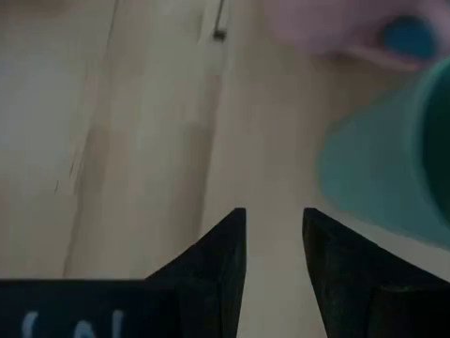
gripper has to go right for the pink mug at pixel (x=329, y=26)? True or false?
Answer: true
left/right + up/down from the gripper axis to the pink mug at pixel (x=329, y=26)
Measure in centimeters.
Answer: 3.2 to the right, then 7.4 up
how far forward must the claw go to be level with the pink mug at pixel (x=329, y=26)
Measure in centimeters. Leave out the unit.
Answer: 8.6
